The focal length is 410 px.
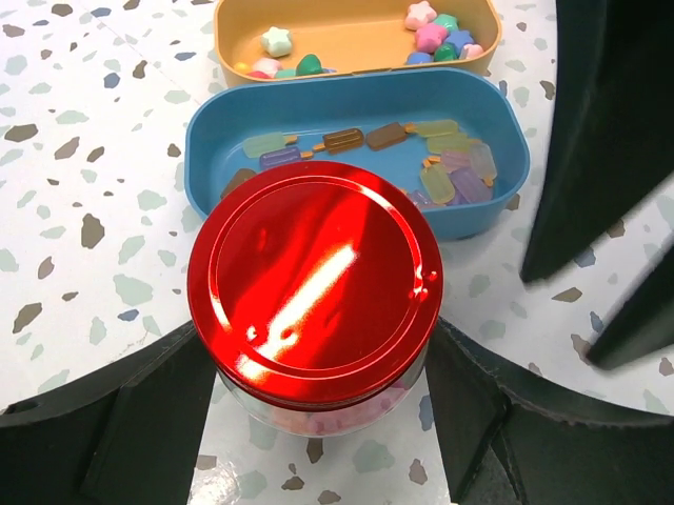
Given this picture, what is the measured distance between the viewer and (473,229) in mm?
242

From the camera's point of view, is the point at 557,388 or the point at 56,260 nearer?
the point at 557,388

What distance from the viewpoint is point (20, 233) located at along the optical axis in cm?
24.9

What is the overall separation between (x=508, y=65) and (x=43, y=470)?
35.8cm

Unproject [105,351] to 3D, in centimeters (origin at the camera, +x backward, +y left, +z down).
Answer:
(-22.0, 12.9, 5.2)

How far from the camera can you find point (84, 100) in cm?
29.5

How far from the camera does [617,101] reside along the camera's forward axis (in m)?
0.10

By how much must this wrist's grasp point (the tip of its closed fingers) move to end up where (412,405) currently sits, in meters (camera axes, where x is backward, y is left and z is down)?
(-0.063, -0.043, 0.053)

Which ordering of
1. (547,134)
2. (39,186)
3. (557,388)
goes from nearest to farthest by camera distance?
(557,388) < (39,186) < (547,134)

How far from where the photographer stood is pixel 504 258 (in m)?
0.25

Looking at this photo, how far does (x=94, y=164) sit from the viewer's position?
10.70 inches

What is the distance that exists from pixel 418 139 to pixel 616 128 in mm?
176

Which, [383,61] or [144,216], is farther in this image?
[383,61]

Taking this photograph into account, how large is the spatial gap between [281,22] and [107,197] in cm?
18.4

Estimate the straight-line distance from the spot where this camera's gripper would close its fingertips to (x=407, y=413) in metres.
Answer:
0.09

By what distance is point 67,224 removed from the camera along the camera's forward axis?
0.25 m

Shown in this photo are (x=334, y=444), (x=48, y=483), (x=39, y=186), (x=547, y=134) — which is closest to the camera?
(x=48, y=483)

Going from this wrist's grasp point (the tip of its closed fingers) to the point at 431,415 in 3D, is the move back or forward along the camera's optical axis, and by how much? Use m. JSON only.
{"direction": "forward", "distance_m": 0.061}

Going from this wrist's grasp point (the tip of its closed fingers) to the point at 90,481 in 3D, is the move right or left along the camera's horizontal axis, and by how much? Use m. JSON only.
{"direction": "left", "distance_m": 0.035}

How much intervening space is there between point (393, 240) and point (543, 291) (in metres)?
0.17

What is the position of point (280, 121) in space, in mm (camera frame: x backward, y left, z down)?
(-272, 42, -89)

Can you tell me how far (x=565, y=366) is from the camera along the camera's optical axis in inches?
8.67

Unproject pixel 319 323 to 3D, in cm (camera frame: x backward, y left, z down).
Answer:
(-9.4, 0.6, 1.5)

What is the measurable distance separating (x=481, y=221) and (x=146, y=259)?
197 mm

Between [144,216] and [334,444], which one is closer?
[334,444]

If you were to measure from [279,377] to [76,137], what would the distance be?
0.915 feet

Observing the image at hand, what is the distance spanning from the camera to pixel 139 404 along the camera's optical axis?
0.09 metres
